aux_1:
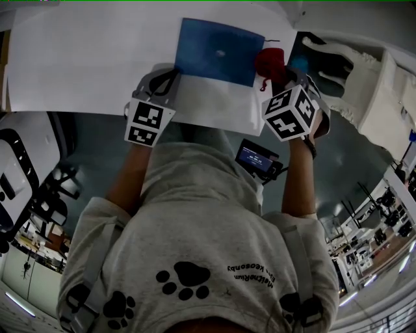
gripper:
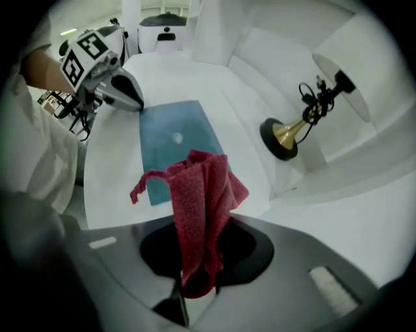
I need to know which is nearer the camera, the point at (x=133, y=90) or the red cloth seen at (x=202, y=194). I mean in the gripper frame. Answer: red cloth seen at (x=202, y=194)
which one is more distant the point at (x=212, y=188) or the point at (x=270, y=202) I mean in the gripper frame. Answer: point at (x=270, y=202)
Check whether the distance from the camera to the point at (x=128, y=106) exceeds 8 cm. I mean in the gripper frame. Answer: Yes
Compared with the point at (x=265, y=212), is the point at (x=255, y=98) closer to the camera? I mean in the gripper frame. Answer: No
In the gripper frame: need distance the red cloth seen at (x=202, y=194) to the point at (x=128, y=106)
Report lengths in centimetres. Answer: 22.5
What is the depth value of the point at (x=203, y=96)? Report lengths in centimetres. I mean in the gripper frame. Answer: 26.2
